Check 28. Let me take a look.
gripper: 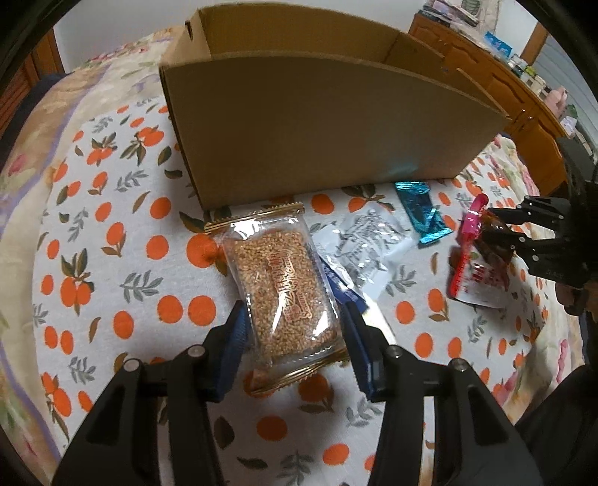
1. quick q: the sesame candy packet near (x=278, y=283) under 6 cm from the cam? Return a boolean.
false
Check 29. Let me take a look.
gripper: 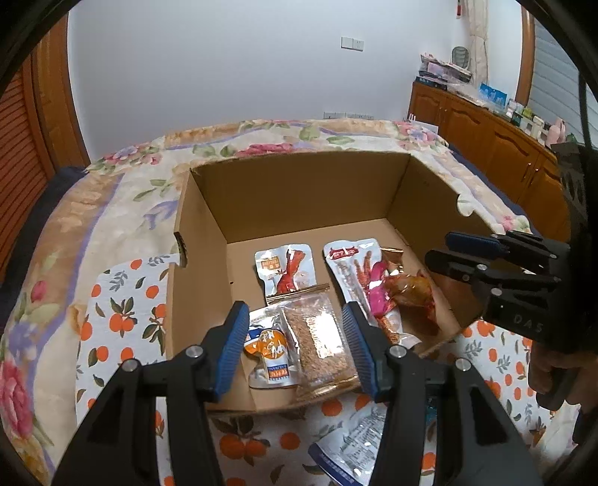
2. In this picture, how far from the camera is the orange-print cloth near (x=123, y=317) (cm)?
22.6 cm
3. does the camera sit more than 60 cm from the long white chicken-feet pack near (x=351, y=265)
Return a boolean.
false
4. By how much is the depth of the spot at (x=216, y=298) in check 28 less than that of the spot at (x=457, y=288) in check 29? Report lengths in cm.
9.6 cm
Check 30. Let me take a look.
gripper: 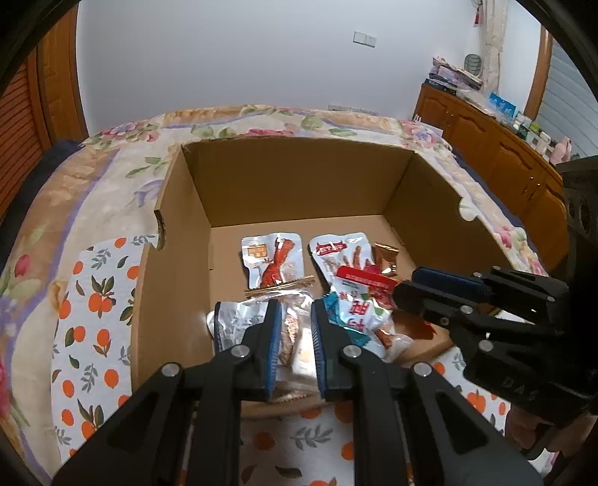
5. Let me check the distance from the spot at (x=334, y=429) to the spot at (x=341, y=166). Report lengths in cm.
29.6 cm
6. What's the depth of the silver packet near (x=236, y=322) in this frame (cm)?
18.4 cm
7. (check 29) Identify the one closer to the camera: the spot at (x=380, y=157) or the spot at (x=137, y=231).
the spot at (x=380, y=157)
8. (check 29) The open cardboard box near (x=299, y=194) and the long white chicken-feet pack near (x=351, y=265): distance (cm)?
11.3 cm
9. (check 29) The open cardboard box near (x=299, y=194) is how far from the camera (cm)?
29.8 cm
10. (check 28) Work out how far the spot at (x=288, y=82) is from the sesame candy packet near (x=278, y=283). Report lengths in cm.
10.0 cm
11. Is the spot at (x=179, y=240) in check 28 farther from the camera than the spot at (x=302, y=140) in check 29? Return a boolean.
false
